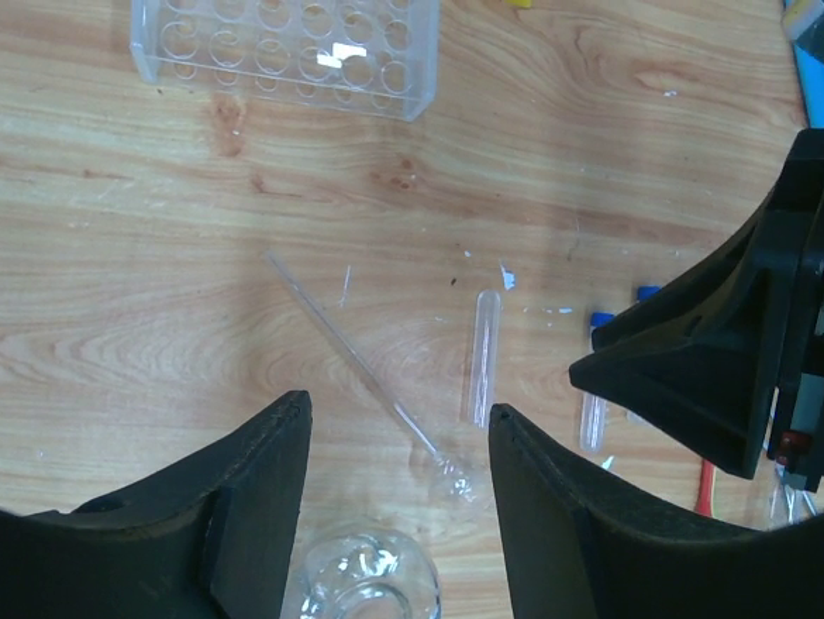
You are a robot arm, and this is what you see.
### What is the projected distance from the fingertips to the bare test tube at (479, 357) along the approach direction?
about 114 mm

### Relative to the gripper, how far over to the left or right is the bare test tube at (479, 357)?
43 mm right

